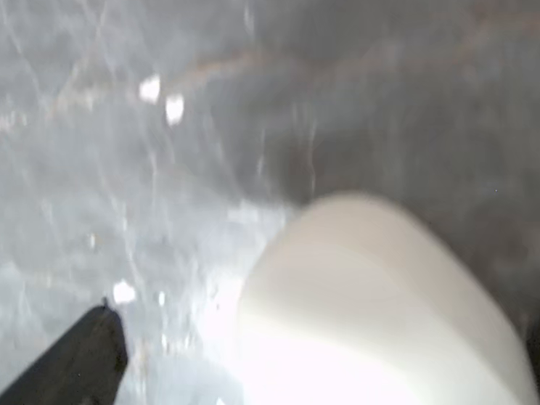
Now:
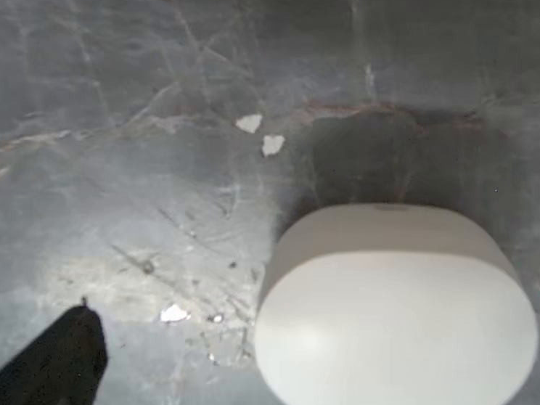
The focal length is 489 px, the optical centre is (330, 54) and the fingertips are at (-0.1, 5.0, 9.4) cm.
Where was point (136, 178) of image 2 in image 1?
[71, 154]
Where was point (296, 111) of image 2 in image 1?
[189, 71]
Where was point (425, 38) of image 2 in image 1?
out of view
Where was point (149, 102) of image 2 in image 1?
[69, 80]
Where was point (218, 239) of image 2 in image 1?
[146, 213]
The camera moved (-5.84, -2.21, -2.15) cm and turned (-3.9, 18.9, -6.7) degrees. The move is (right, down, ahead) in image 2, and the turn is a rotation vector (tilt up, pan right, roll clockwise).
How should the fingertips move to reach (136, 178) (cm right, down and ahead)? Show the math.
Same point in image 1: (71, 154)
Lens distortion: small
Without the rotation = (71, 154) rotated by (3.9, -18.9, 6.7) degrees = (-198, 93)
Disparity in x = -198 - 136 = -334 px
Pixels from centre = -198 - 330 = -528 px
Depth = (focal length * move right - pixels from centre * move ahead) / disparity = (489 * (-5.84) - (-528) * (-2.15)) / (-334) = (-2855.76 - 1135.2) / (-334) = -3990.96 / (-334) = 11.9 cm
Right of the camera: about -4.7 cm
Down from the camera: about 2.8 cm
Offset = (right, down, depth) - fingertips = (-4.7, 2.8, 11.9) - (-0.1, 5.0, 9.4) = (-4.6, -2.2, 2.5) cm
Between the fingers? no
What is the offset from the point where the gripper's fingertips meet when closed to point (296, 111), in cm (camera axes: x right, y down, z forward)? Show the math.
Same point in image 1: (189, 71)
Lens distortion: small
Without the rotation = (189, 71) rotated by (3.9, -18.9, 6.7) degrees = (-11, 7)
Disparity in x = -11 - 296 = -307 px
Pixels from centre = -11 - 330 = -341 px
Depth = (focal length * move right - pixels from centre * move ahead) / disparity = (489 * (-5.84) - (-341) * (-2.15)) / (-307) = (-2855.76 - 733.15) / (-307) = -3588.91 / (-307) = 11.7 cm
Right of the camera = (x - centre x) * depth / focal length = (296 - 330) * 11.7 / 489 = -0.8 cm
Down from the camera = (y - centre y) * depth / focal length = (111 - 54) * 11.7 / 489 = 1.4 cm
Offset = (right, down, depth) - fingertips = (-0.8, 1.4, 11.7) - (-0.1, 5.0, 9.4) = (-0.7, -3.6, 2.3) cm
Between the fingers? no
